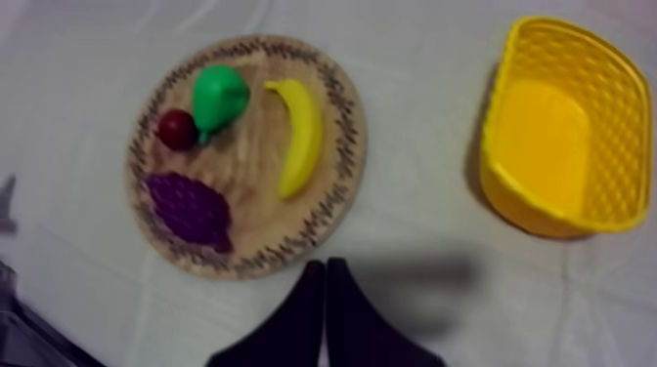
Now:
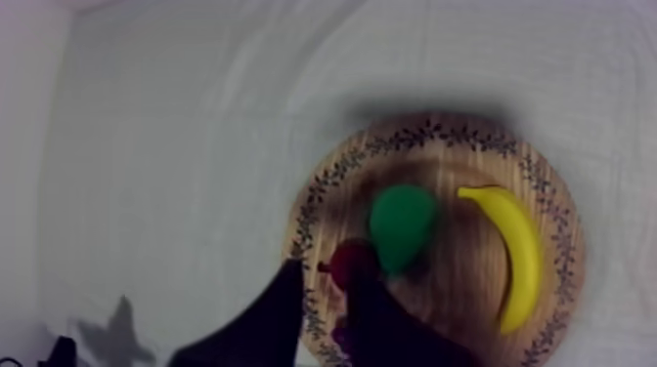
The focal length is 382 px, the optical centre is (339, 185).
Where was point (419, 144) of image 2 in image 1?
[248, 54]
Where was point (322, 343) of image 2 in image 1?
[141, 201]
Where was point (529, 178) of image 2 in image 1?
[323, 78]
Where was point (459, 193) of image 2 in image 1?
[266, 85]
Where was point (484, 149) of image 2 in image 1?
[293, 58]
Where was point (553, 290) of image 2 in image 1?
[333, 165]
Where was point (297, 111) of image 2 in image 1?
[177, 36]
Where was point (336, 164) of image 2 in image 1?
[188, 64]
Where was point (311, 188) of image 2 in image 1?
[168, 79]
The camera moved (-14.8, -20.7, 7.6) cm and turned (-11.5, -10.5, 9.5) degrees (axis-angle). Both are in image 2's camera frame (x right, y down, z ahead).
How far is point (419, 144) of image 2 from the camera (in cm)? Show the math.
Same point in image 1: (248, 54)
Lens distortion: too large to triangulate
Depth ≈ 36.5 cm
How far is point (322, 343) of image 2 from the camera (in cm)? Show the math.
Same point in image 1: (141, 201)
Lens distortion: too large to triangulate
Depth ≈ 38.3 cm
